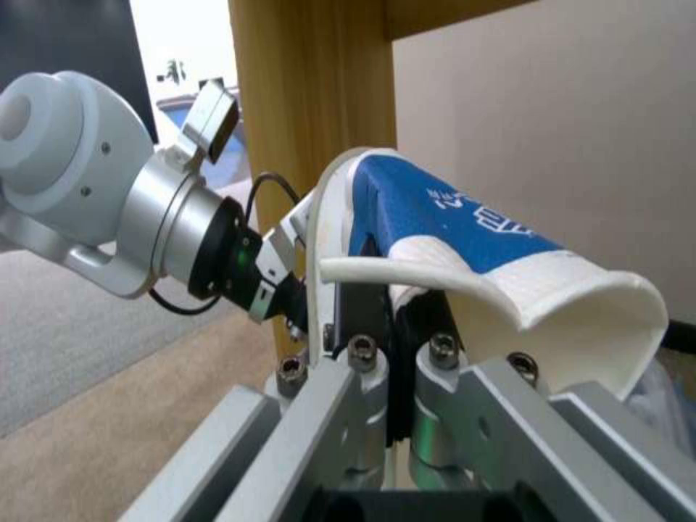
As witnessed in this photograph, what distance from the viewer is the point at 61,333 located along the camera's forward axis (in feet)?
3.569

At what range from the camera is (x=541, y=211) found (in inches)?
35.59

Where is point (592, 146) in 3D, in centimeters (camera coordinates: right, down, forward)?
(55.3, -18.9, 79.5)

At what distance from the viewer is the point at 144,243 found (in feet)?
0.790

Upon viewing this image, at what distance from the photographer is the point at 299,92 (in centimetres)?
59.1

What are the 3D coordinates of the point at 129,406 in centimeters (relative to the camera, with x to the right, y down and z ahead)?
(-49.6, 25.2, 78.6)

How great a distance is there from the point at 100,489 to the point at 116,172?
1.940ft

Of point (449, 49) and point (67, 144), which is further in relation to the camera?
point (449, 49)

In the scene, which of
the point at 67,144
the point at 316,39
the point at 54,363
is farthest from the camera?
the point at 54,363

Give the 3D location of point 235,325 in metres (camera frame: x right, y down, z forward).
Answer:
(-0.332, 0.150, 1.030)

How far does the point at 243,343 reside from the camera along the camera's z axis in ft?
3.110

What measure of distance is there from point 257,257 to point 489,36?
2.790 ft

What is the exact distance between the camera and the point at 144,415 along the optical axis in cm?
76.0

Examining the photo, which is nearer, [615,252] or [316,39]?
[316,39]

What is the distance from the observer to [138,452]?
67.6 centimetres

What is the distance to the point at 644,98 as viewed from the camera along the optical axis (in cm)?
71.5

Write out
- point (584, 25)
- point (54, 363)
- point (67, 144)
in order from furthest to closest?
point (54, 363), point (584, 25), point (67, 144)

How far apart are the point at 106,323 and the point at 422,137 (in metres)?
1.093

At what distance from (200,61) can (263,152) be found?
4409 millimetres

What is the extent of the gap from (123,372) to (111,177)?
82.4 cm

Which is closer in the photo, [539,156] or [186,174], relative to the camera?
[186,174]

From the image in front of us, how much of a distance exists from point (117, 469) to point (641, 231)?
44.63 inches

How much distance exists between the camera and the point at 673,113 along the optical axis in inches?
27.25
